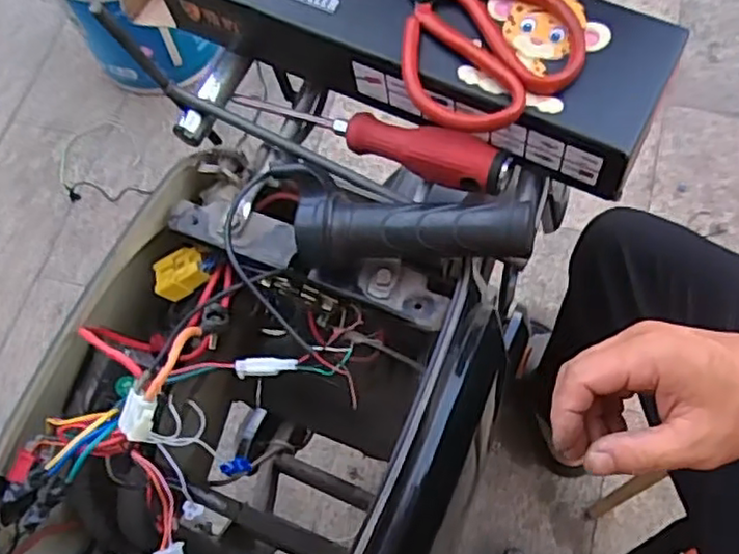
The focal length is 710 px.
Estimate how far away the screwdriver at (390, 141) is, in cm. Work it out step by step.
Opposite edges: (233, 102), (511, 172)
True size across the view ≈ 19.2 cm
Size in the image = √((511 − 233)² + (172 − 102)²) = 287 px
Depth = focal length × true size ÷ size in the image = 710 × 19.2 ÷ 287 = 47.5 cm
